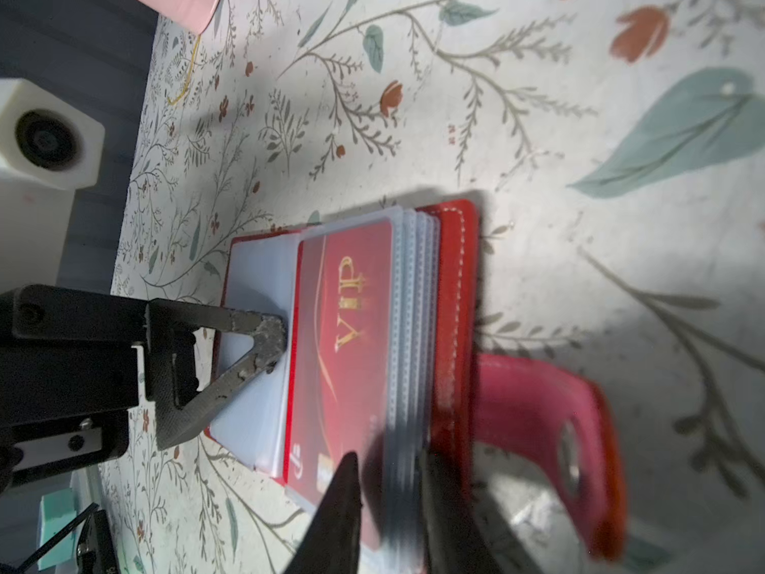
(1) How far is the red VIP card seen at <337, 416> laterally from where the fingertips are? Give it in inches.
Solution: left 0.7 in
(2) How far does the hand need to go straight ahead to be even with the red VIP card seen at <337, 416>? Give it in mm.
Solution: 11 mm
